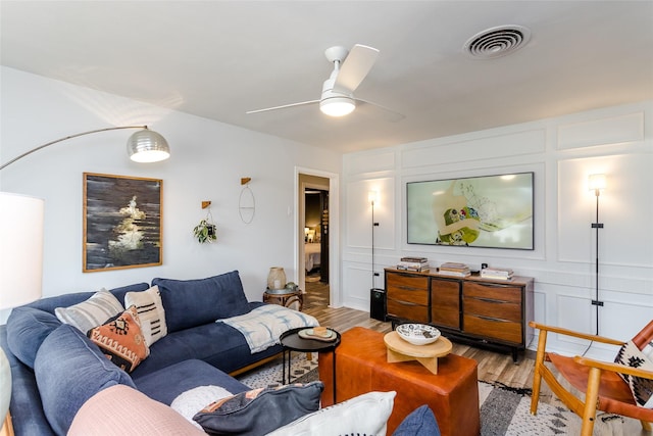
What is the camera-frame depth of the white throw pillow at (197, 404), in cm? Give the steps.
Edges: (222, 387), (190, 422)
Real span across the line of sight ~ 21.4 cm
Span in the image = sqrt((222 - 190)**2 + (422 - 387)**2) = 47 px
Focal length ~ 330 px
Depth = focal length * real span / span in the image = 330 * 21.4 / 47 = 150.3 cm
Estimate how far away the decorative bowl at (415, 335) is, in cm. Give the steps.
Edges: (397, 334), (441, 334)
Real span across the line of sight ~ 28.3 cm
Span in the image = 441 - 397 = 44 px
Depth = focal length * real span / span in the image = 330 * 28.3 / 44 = 212.2 cm
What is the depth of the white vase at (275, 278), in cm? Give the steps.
Edges: (276, 266), (276, 290)
Real span across the line of sight ~ 28.0 cm
Span in the image = 290 - 266 = 24 px
Depth = focal length * real span / span in the image = 330 * 28.0 / 24 = 385.0 cm
